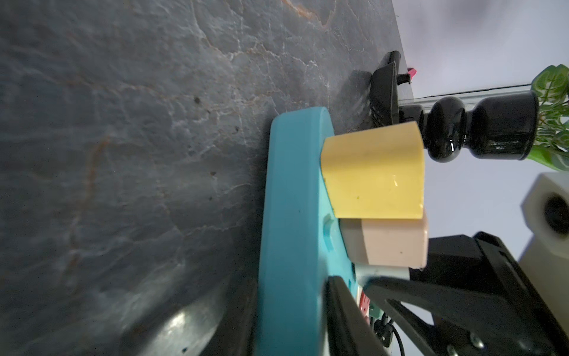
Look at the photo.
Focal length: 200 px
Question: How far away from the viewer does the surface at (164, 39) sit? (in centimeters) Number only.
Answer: 7.3

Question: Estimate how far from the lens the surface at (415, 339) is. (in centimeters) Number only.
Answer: 13.5

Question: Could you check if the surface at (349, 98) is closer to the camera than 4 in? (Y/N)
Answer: N

